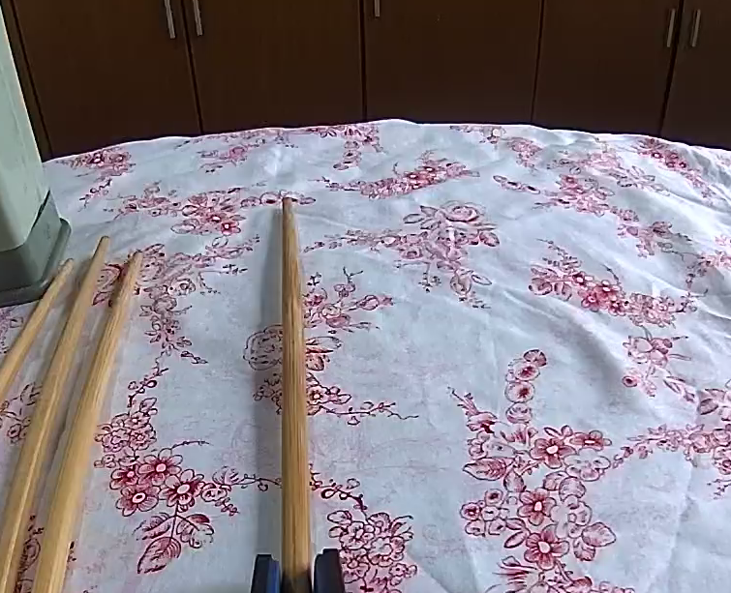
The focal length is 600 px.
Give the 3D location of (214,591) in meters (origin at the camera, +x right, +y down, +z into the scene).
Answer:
(-0.033, 0.064, 0.117)

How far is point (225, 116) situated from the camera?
4.325 feet

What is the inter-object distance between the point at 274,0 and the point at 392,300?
46.60 inches

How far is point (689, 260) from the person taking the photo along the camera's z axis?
237 mm

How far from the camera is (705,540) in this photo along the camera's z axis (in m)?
0.128

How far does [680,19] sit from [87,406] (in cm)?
160.0

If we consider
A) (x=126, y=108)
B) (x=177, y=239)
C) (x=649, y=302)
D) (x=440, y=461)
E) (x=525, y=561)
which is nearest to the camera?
(x=525, y=561)

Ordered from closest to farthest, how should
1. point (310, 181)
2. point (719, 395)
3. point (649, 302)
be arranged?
point (719, 395), point (649, 302), point (310, 181)

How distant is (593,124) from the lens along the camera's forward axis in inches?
56.57

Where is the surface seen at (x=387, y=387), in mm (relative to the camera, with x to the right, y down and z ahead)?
(6, 26, 170)

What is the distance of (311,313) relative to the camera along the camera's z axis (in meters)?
0.196

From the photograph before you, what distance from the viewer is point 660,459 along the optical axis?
0.491 ft

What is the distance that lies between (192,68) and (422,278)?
47.51 inches

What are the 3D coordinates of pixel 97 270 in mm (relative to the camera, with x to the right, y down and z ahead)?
(-98, -13, 206)

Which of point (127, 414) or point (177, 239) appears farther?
point (177, 239)

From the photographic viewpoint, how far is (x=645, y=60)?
1323 mm

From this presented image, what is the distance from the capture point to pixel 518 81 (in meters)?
1.353

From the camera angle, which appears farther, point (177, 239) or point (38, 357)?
point (177, 239)

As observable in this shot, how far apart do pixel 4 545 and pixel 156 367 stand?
0.241 feet

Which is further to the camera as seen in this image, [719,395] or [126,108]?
[126,108]

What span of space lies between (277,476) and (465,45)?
1.333 meters

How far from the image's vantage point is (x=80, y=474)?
137 millimetres

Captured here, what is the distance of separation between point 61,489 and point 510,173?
24.3 cm
